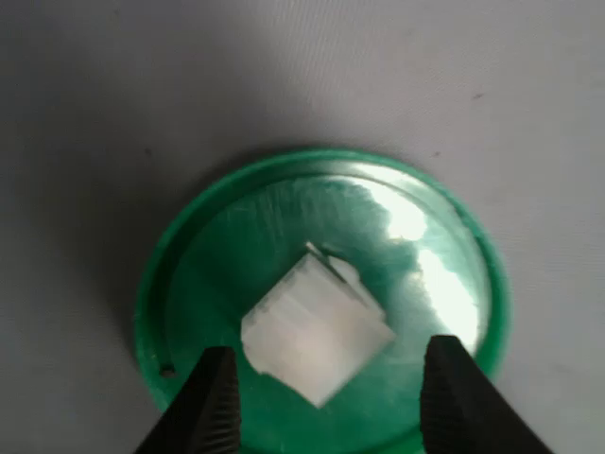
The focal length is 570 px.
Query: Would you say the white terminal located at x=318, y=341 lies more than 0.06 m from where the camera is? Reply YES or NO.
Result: YES
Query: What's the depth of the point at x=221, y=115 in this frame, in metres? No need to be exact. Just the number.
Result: 0.12
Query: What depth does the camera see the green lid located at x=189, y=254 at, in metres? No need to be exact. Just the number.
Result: 0.13
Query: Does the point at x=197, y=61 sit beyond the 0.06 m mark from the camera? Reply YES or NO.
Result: YES
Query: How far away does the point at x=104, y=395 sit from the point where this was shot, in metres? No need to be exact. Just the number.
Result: 0.14
